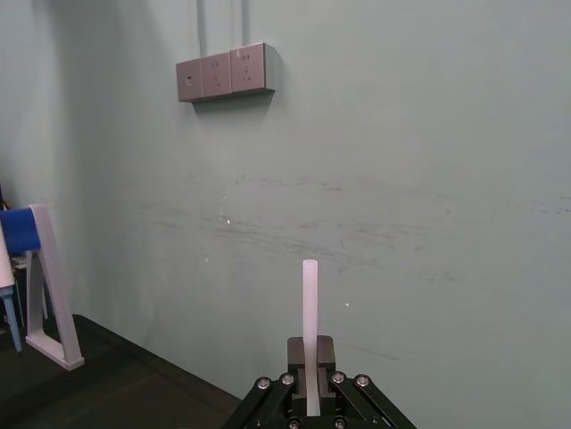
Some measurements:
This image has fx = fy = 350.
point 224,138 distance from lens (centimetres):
82
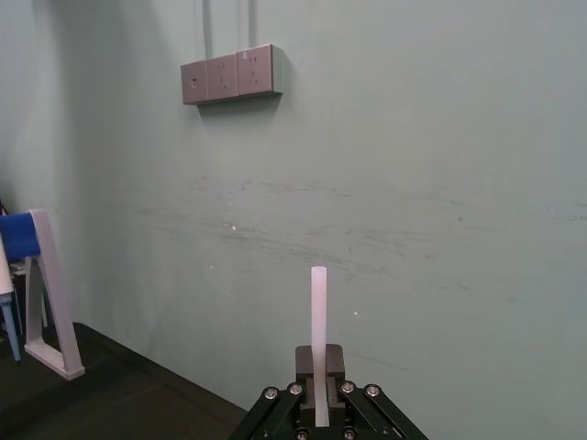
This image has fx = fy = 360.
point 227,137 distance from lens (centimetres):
82
